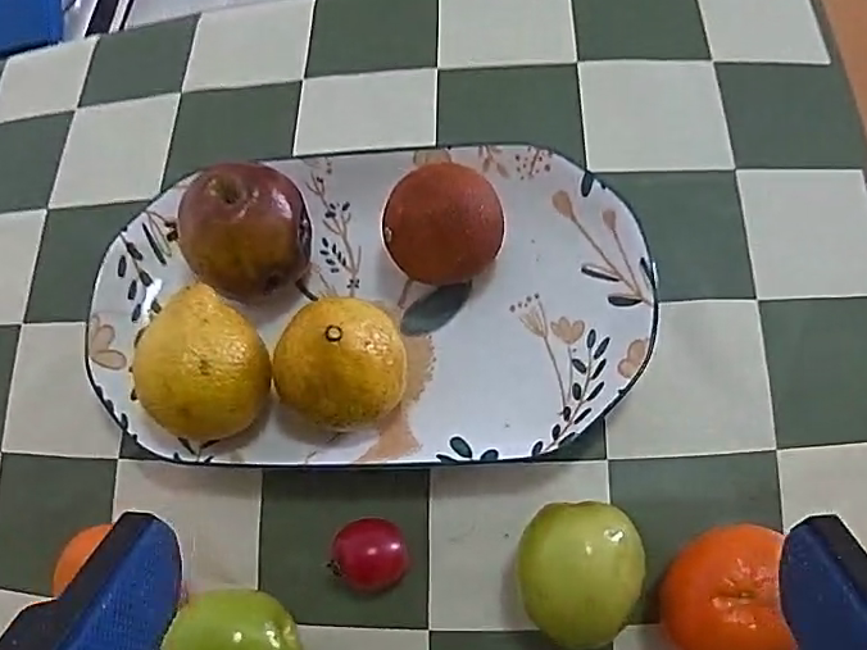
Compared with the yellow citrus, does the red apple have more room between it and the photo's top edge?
No.
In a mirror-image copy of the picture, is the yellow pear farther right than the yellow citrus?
Yes.
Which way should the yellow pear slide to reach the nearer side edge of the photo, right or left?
Left.
